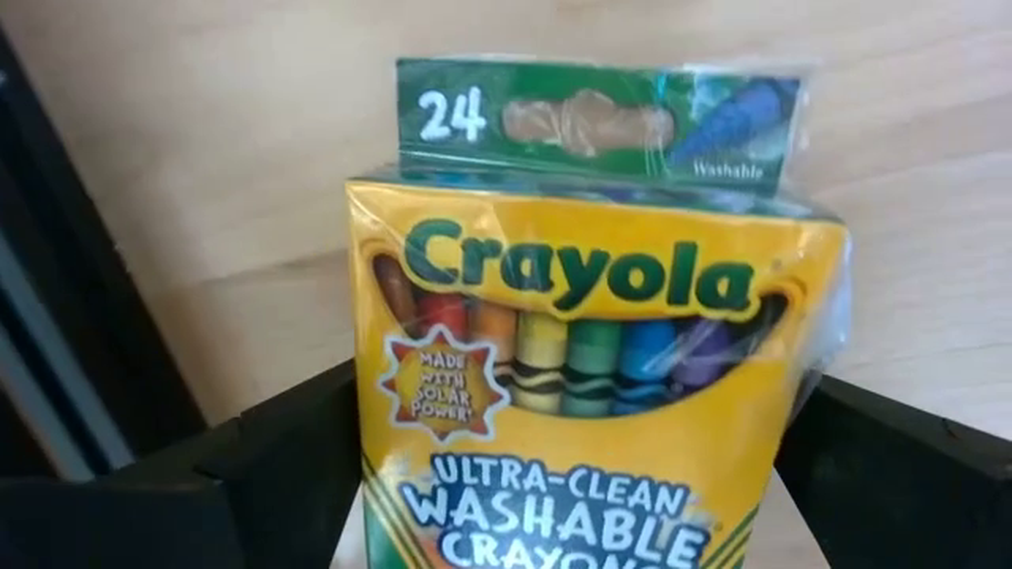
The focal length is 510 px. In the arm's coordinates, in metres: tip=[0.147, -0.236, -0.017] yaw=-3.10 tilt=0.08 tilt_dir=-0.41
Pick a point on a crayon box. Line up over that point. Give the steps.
Crayon box: at (593, 372)
Spot straight below the gripper: (557, 379)
Gap right in the picture ≈ 0.005 m
Gap up in the picture ≈ 0.018 m
Picture right, in the arm's axes = (cos(yaw), sin(yaw)) = (cos(-3.10), sin(-3.10)) = (-0.999, -0.042)
Picture up, in the arm's axes = (-sin(yaw), cos(yaw)) = (0.042, -0.999)
Move = gap right × picture right + gap up × picture up = 0.005 × (-0.999, -0.042) + 0.018 × (0.042, -0.999) = (-0.004, -0.018) m
New position = tip + move = (0.147, -0.236) + (-0.004, -0.018) = (0.143, -0.254) m
Length of the move = √((-0.004)² + (-0.018)²) = 0.018 m
Lined up before moving (within 0.02 m)? 0.018 < 0.02, so yes
